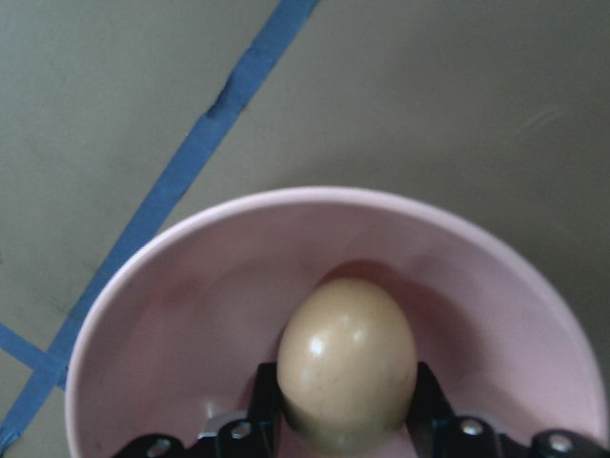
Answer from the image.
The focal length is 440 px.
### Can you tell how far the tan egg at column 347, row 363 is from the camera?
a. 13 cm
b. 22 cm
a

### Can you tell how far the point at column 289, row 287 is from the camera?
a. 28 cm
b. 15 cm
b

### Can you tell how far the point at column 72, row 410 is from the camera?
a. 11 cm
b. 25 cm
c. 2 cm
d. 5 cm
a

### Can you tell how far the point at column 230, row 375 is from the camera?
a. 16 cm
b. 5 cm
c. 9 cm
d. 3 cm
a

